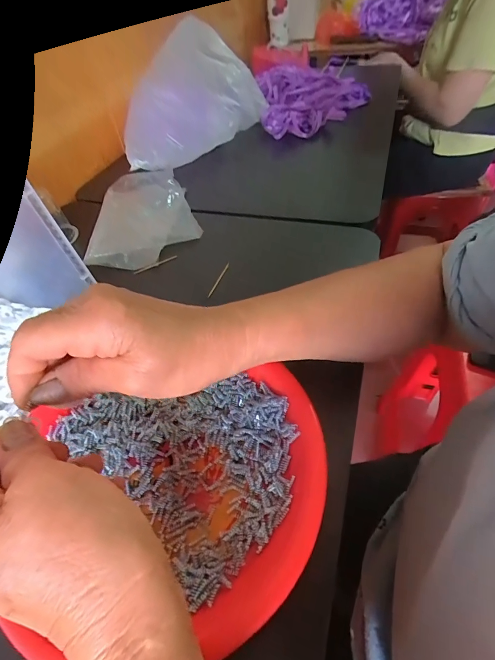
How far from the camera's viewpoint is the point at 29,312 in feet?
1.173

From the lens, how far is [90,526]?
0.138 meters

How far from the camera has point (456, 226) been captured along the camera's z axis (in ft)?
3.747

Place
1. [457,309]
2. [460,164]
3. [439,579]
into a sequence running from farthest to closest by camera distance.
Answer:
[460,164]
[457,309]
[439,579]

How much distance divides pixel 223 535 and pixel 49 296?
294 millimetres

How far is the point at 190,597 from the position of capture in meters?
0.202

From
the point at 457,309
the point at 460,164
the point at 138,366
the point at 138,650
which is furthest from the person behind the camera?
the point at 460,164

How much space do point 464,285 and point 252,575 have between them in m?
0.243

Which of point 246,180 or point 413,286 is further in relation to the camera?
point 246,180

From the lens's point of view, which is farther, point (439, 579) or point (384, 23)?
point (384, 23)

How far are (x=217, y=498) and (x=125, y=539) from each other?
11.2 cm

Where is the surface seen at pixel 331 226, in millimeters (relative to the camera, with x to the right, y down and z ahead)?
(112, -139, 466)

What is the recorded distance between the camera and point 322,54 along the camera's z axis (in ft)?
4.025

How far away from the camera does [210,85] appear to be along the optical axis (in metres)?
0.580

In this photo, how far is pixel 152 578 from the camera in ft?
0.459

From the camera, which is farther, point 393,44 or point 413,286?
point 393,44

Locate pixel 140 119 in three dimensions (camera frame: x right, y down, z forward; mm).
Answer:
(-174, -342, 565)

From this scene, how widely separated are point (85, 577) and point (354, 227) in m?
0.443

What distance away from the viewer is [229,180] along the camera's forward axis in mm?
671

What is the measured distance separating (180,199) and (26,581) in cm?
49.1

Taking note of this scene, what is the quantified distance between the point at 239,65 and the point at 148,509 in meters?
0.703

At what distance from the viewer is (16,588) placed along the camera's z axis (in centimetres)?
12.9

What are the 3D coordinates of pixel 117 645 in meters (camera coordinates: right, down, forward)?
(-0.047, 0.115, 0.127)
